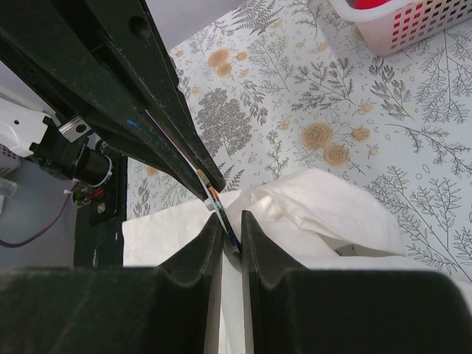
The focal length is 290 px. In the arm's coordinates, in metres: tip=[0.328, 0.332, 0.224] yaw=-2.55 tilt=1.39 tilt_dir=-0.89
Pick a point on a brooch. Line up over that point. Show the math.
Brooch: at (223, 220)
Where the gripper would land: (319, 280)
Error right in the image ≈ 0.006 m (as if seen from straight overhead; perspective puts the point's pixel left of the landing spot)
Error up in the image ≈ -0.010 m (as if seen from straight overhead; perspective puts the point's pixel above the landing spot)
Image right, in the arm's axes = (cos(yaw), sin(yaw)) = (cos(-2.55), sin(-2.55)) = (-0.830, -0.558)
Image up, in the arm's axes = (-sin(yaw), cos(yaw)) = (0.558, -0.830)
Move = error right × image right + error up × image up = 0.006 × (-0.830, -0.558) + (-0.010) × (0.558, -0.830) = (-0.011, 0.005) m
New position = tip + move = (0.328, 0.332) + (-0.011, 0.005) = (0.317, 0.337) m
Distance to move = √((-0.011)² + 0.005²) = 0.012 m
Lined up before the move (within 0.02 m)? 0.012 < 0.02, so yes
